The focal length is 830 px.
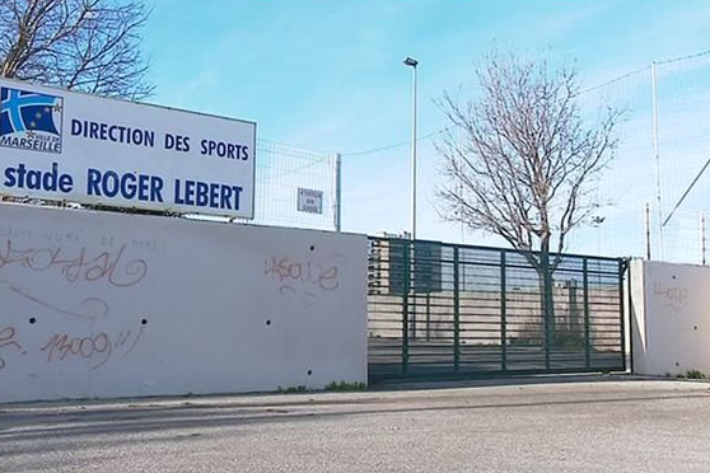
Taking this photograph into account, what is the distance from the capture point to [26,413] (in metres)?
10.3

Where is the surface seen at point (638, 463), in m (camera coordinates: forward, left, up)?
(7.75, -2.63, -2.11)

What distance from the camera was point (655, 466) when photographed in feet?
25.0

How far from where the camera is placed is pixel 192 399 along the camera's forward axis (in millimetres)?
12190

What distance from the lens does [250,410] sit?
11223 mm

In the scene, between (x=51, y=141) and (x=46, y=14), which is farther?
(x=46, y=14)

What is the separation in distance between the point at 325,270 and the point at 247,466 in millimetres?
7381

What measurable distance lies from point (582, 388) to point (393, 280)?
4.02 meters

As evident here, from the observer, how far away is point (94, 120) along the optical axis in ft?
42.0

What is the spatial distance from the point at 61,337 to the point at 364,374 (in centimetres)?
529

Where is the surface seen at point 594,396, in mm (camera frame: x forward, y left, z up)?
(14100, -4053, -2699)

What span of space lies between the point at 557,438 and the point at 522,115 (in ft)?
55.2

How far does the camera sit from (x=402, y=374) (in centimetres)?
1536

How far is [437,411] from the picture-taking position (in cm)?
1140

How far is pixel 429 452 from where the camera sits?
8.06 m

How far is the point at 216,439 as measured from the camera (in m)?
8.54

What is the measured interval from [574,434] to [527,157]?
16.0 metres

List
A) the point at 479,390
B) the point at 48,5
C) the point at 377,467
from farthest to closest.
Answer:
the point at 48,5 → the point at 479,390 → the point at 377,467

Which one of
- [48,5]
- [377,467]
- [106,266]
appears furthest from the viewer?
[48,5]

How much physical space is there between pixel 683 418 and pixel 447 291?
5.55 meters

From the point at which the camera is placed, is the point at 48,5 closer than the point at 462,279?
No

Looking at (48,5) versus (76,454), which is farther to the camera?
(48,5)

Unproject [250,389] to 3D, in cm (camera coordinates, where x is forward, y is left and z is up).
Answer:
(1349, 170, -249)
